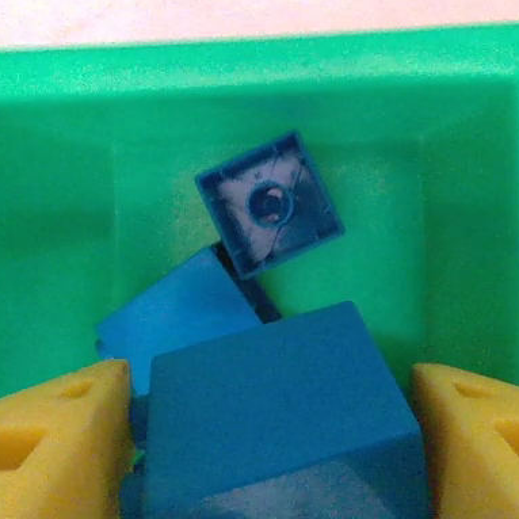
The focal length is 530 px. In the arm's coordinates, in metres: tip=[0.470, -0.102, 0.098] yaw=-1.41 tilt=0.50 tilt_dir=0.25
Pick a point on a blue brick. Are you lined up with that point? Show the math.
Blue brick: pixel (279, 445)
Spot straight below the gripper: (275, 391)
Offset right in the picture ~ 0.002 m
Offset up in the picture ~ 0.000 m
Picture right, in the arm's axes = (cos(yaw), sin(yaw)) = (cos(-1.41), sin(-1.41)) = (0.160, -0.987)
Picture up, in the arm's axes = (-sin(yaw), cos(yaw)) = (0.987, 0.160)
Move = offset right * picture right + offset up * picture up = 0.002 * (0.160, -0.987) + 0.000 * (0.987, 0.160) = (0.000, -0.002) m
New position = tip + move = (0.470, -0.102) + (0.000, -0.002) = (0.470, -0.104) m
Distance to move = sqrt(0.000**2 + (-0.002)**2) = 0.002 m
Lined up (within 0.02 m)? 0.002 < 0.02, so yes
